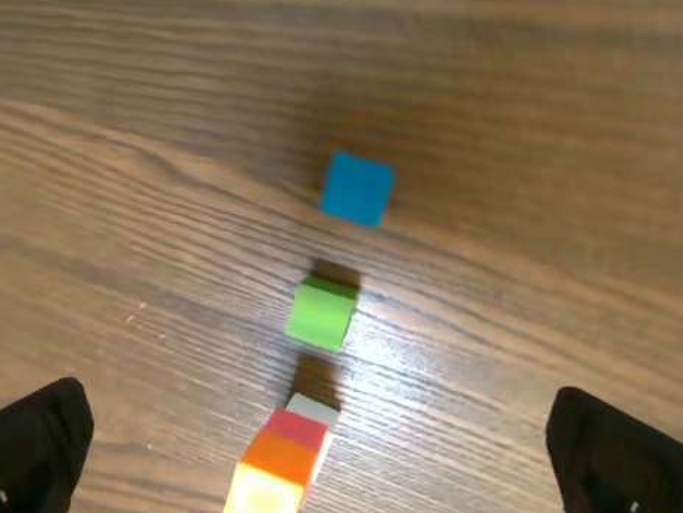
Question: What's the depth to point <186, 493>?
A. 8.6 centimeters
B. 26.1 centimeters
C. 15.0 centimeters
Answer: B. 26.1 centimeters

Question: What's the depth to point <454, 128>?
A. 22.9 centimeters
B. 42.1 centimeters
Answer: A. 22.9 centimeters

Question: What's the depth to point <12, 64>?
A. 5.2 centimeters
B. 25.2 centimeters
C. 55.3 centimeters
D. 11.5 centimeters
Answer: B. 25.2 centimeters

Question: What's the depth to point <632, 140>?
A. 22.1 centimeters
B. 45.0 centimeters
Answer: A. 22.1 centimeters

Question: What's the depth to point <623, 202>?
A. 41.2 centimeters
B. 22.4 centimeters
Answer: B. 22.4 centimeters

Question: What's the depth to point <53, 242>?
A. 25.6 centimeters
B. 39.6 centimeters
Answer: A. 25.6 centimeters

